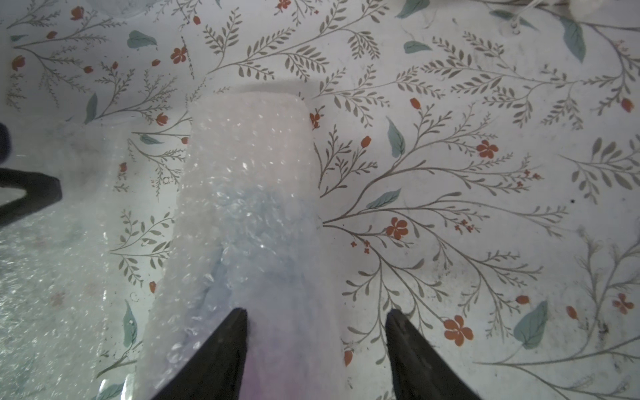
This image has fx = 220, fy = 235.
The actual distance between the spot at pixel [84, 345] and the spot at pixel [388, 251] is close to 250 millimeters.
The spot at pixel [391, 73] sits 191 millimeters from the camera.
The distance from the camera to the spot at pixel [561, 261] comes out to 159 millimeters.
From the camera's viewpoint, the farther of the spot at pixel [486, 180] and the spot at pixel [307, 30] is the spot at pixel [307, 30].
